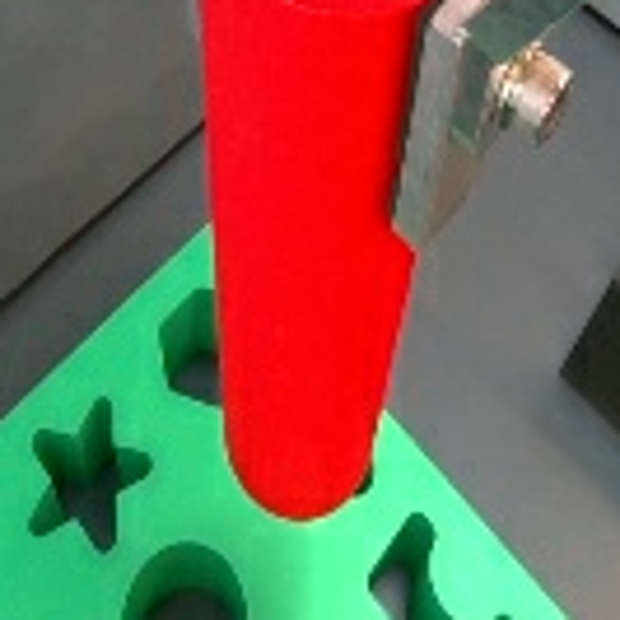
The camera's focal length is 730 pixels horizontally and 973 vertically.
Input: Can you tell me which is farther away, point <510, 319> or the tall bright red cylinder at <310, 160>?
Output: I'd go with point <510, 319>.
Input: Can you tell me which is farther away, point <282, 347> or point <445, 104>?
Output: I'd go with point <282, 347>.
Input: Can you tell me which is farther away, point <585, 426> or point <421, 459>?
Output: I'd go with point <585, 426>.
